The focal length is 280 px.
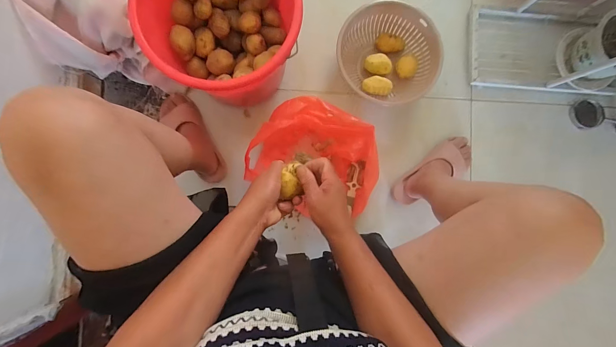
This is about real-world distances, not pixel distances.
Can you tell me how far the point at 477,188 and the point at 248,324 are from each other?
0.35m

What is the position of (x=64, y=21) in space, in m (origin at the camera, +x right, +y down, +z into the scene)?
(-0.486, -0.302, 0.561)

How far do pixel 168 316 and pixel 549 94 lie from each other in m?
1.02

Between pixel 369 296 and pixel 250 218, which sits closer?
pixel 369 296

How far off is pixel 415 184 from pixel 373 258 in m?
0.37

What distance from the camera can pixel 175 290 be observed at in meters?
0.32

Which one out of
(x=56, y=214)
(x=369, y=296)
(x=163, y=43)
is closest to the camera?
(x=56, y=214)

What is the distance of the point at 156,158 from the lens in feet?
1.13

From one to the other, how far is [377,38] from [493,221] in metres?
0.59

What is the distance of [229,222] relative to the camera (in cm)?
38.4

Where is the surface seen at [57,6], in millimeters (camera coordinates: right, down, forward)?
(-485, -322, 545)

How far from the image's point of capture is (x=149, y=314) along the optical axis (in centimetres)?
30.2

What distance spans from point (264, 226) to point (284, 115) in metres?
0.34

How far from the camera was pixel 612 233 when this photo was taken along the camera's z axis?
1.09 m

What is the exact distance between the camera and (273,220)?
0.43 meters

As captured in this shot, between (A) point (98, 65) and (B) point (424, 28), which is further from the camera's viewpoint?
(B) point (424, 28)

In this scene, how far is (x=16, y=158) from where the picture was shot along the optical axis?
9.85 inches

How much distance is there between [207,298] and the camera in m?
0.34

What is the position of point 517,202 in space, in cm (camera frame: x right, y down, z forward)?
(23.3, 3.3, 31.3)

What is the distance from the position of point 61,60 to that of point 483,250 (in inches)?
32.27

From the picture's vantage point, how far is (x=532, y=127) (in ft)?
2.68

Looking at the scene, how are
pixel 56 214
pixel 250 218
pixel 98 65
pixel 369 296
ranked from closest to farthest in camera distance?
pixel 56 214 < pixel 369 296 < pixel 250 218 < pixel 98 65

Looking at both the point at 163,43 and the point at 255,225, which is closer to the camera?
the point at 255,225
